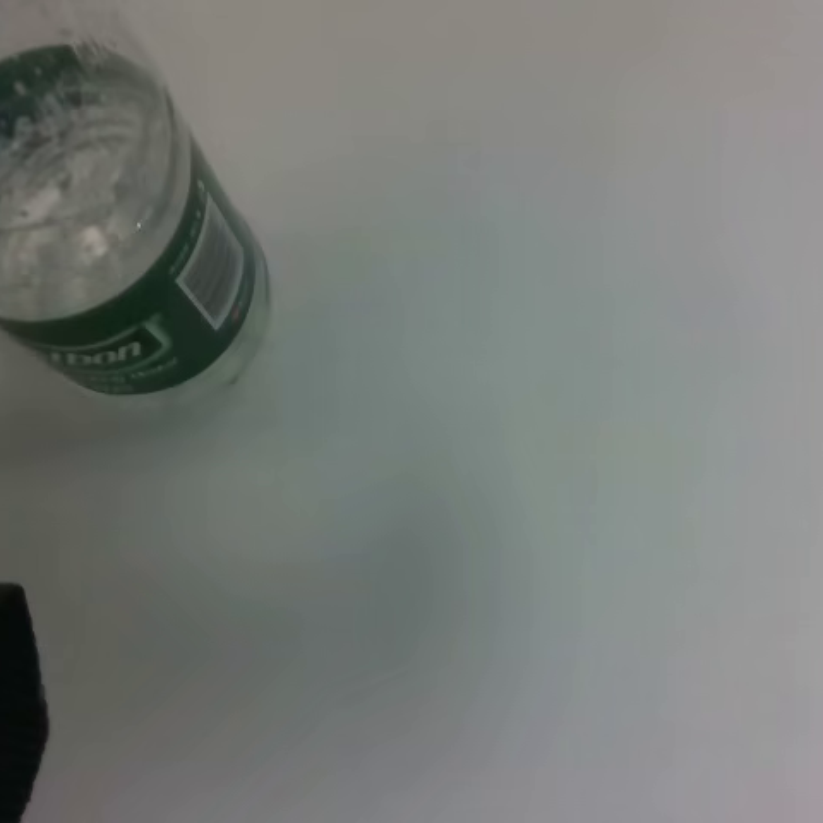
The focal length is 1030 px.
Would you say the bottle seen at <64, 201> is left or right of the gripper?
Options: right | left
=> left
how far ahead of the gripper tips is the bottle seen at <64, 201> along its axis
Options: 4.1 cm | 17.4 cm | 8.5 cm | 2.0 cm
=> 8.5 cm
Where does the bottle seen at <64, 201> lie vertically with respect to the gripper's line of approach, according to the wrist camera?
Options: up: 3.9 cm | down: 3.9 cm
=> up: 3.9 cm
